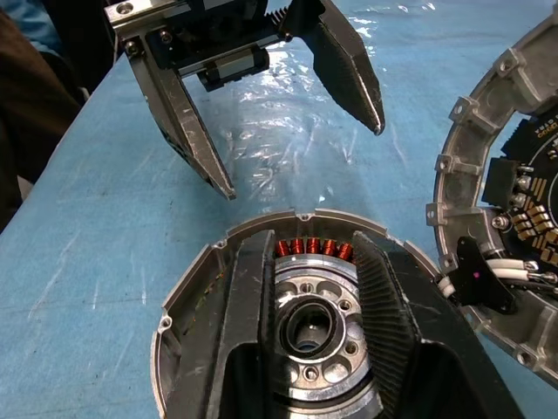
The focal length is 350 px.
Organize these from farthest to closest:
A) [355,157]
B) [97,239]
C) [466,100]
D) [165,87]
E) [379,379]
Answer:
[355,157]
[97,239]
[165,87]
[466,100]
[379,379]

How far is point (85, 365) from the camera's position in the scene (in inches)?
5.07

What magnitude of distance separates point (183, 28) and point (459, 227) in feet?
0.421

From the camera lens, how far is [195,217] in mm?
178

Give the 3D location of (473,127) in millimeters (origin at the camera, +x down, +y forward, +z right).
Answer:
(-24, 100, 58)

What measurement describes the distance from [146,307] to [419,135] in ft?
0.616

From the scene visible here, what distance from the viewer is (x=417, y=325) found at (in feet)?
0.205

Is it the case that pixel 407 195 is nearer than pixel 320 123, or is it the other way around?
pixel 407 195

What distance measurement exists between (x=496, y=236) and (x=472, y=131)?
0.031 meters

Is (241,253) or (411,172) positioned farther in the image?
(411,172)

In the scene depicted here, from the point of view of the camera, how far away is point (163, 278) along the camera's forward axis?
6.04 inches

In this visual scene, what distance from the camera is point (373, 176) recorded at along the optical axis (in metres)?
0.192

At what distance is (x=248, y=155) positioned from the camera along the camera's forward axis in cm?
21.1

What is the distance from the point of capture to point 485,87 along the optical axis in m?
0.095

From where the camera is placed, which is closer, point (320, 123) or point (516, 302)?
point (516, 302)

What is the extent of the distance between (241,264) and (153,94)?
0.275ft

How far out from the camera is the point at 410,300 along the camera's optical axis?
6.7 cm

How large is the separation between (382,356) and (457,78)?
0.918 feet

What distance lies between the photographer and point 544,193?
8.4cm

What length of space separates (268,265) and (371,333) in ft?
0.096

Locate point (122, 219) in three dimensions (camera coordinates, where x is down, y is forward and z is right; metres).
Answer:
(0.005, 0.179, -0.079)

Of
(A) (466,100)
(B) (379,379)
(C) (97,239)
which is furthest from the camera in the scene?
(C) (97,239)

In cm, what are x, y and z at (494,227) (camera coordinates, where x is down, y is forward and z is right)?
(0.4, 9.3, 6.0)
